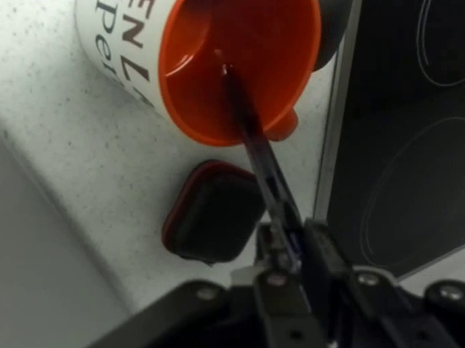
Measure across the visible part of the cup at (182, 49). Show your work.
Actual size ≈ 11.6 cm
Edge pixels: (84, 49), (317, 49)
Size in pixels = 317 - 84 = 233 px
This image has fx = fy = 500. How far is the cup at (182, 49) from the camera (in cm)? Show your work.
Distance from the camera = focal length · actual size / size in pixels = 500 · 11.6 / 233 = 24.9 cm
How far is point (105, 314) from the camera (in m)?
0.344
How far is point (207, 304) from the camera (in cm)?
11.5
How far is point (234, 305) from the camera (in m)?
0.124
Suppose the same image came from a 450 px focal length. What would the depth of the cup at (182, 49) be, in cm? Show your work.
Distance from the camera = focal length · actual size / size in pixels = 450 · 11.6 / 233 = 22.4 cm
